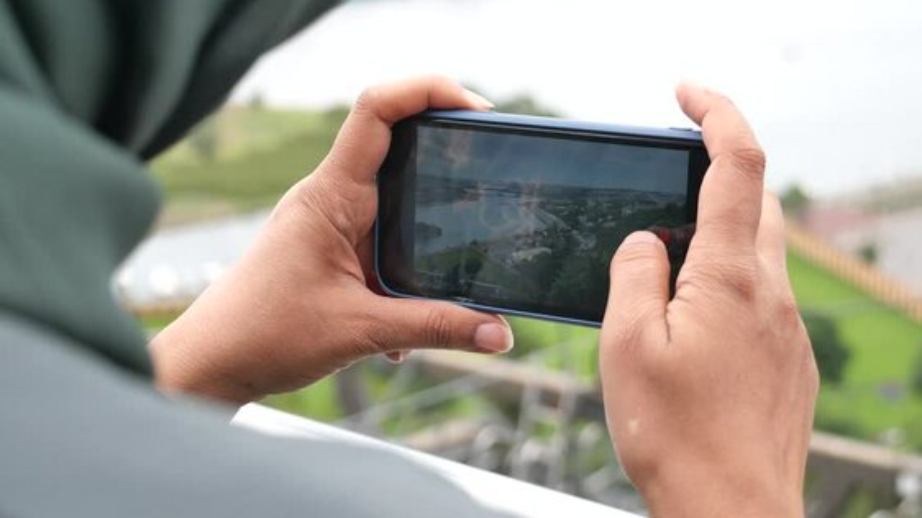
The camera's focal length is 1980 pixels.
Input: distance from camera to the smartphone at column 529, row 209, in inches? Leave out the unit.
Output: 33.7
